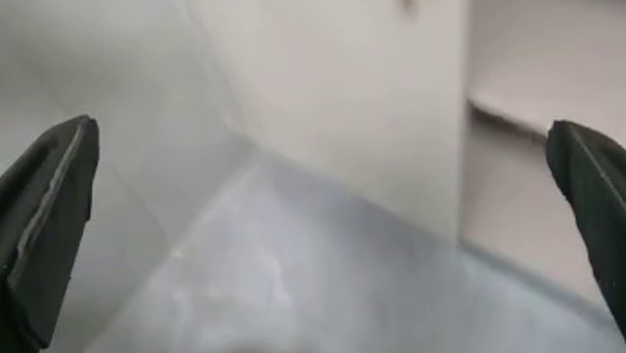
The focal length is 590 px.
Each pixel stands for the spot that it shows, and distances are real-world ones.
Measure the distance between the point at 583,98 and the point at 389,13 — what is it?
0.237 m

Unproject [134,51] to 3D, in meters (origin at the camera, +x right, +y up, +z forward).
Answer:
(-0.228, 0.160, 0.748)

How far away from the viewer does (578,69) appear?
0.623 meters

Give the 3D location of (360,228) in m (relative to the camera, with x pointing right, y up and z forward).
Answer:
(0.080, -0.087, 1.007)

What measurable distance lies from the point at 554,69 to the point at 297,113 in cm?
29.7

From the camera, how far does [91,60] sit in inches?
27.80

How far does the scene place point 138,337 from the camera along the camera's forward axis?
103.0 centimetres

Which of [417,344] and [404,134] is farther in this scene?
[417,344]

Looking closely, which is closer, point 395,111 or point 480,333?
point 395,111

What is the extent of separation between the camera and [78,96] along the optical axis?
2.347ft

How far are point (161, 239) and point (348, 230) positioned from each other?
0.314 metres

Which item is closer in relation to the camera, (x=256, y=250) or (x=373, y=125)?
(x=373, y=125)

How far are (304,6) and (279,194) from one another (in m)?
0.557

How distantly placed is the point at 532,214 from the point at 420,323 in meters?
0.235

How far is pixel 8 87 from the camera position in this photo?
0.639m

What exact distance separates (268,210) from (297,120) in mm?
344

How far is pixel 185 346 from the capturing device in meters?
0.997

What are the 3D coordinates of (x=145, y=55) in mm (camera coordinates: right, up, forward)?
(-215, 156, 753)

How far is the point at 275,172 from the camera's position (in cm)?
109.3

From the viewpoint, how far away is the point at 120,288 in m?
1.003

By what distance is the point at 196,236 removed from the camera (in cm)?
105.4
